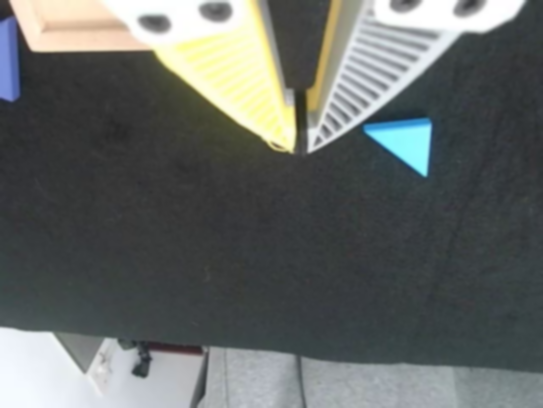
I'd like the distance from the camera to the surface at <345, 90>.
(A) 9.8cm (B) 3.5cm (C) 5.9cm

(A) 9.8cm

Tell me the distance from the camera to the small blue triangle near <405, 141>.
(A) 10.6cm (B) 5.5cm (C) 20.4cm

(C) 20.4cm

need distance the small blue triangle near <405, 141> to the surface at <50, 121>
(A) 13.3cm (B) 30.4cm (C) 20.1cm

(C) 20.1cm

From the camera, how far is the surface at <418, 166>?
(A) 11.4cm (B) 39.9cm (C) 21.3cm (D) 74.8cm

(C) 21.3cm

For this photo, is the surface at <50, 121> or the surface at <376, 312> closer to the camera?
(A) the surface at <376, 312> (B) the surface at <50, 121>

(B) the surface at <50, 121>

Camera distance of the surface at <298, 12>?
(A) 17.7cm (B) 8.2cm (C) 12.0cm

(A) 17.7cm

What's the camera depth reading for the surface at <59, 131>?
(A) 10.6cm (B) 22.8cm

(B) 22.8cm

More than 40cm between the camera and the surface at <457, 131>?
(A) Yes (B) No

(B) No

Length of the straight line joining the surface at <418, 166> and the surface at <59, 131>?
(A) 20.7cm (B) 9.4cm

(A) 20.7cm

